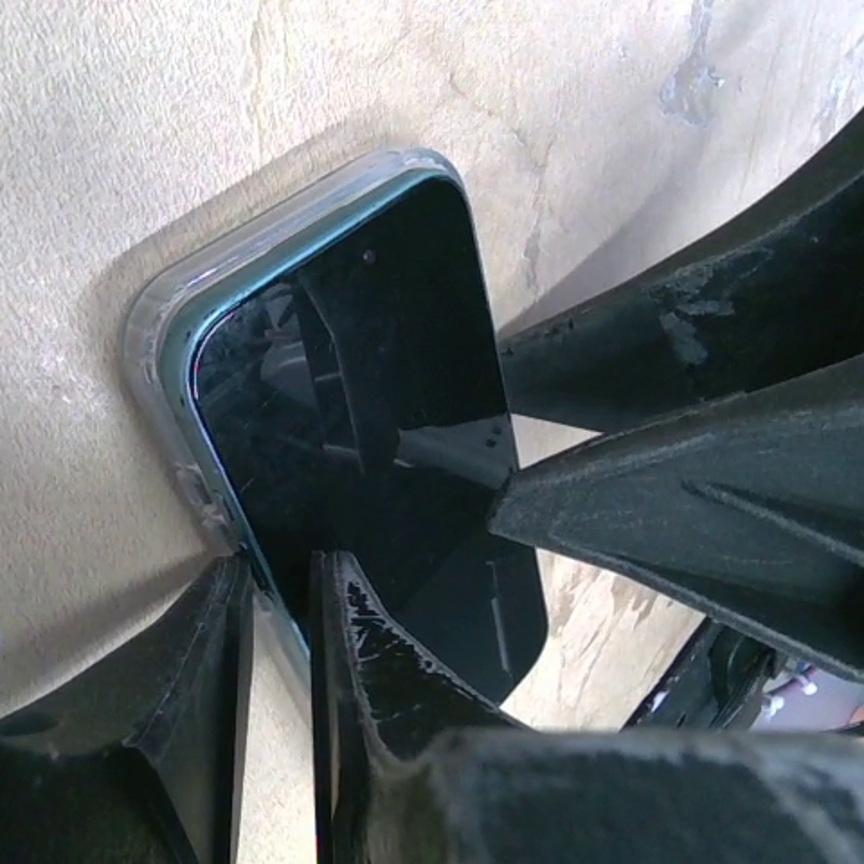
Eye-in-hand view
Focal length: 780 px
- Find: distance between gripper tips and the phone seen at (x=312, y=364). No need to be exact.
- 41 mm
